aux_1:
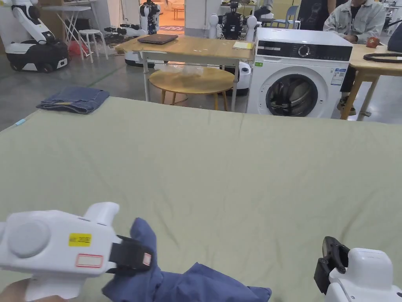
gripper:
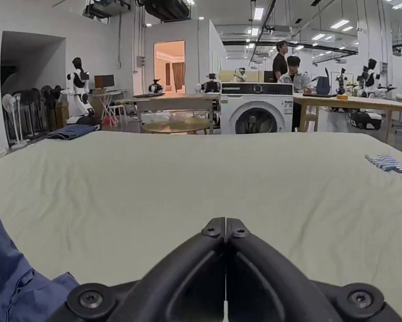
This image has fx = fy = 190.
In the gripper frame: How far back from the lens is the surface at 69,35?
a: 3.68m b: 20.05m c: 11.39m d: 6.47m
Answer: a
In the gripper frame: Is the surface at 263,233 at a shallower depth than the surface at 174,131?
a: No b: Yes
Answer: b
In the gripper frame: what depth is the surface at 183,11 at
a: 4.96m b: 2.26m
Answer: a
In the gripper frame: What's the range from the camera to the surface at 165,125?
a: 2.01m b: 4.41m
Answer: a
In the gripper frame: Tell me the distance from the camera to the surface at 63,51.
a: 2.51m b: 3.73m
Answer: b
